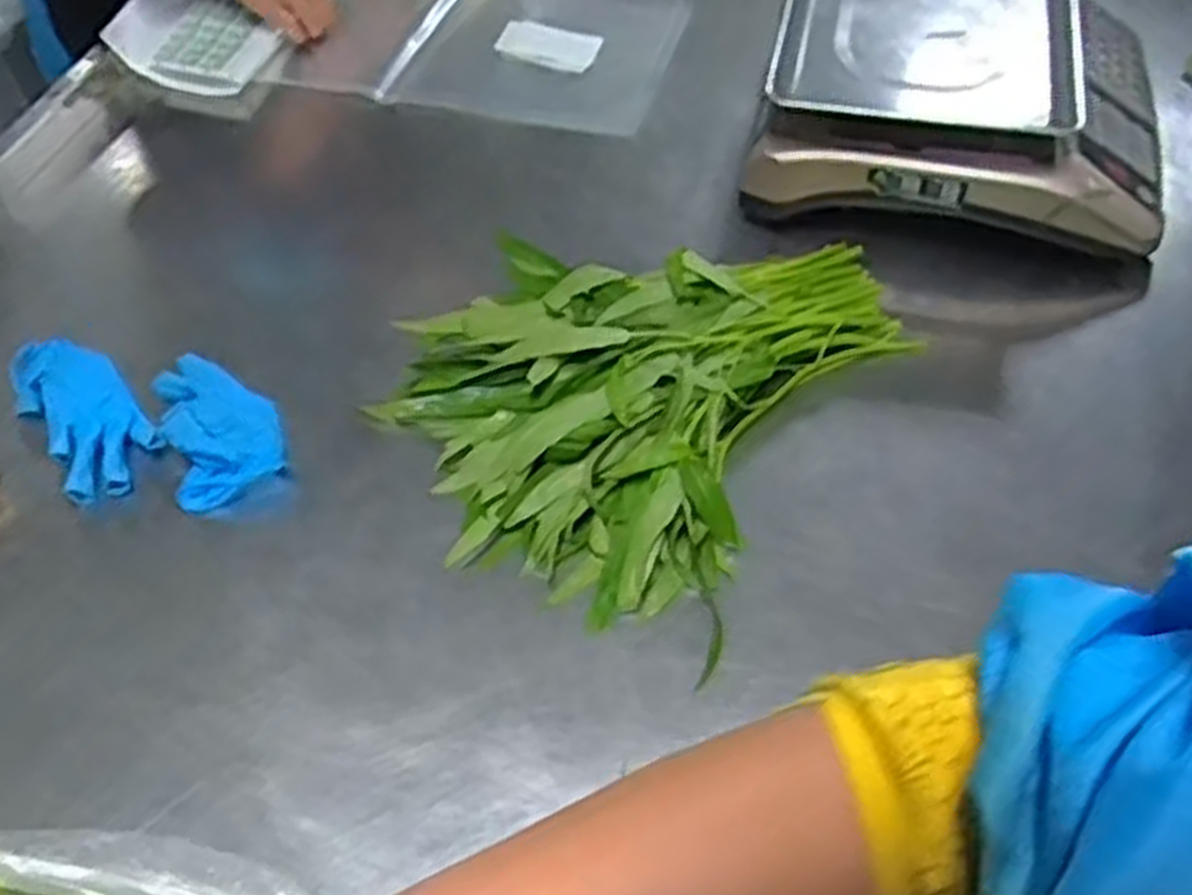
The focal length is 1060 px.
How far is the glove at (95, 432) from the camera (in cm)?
82.3
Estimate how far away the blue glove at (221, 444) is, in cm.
81.3
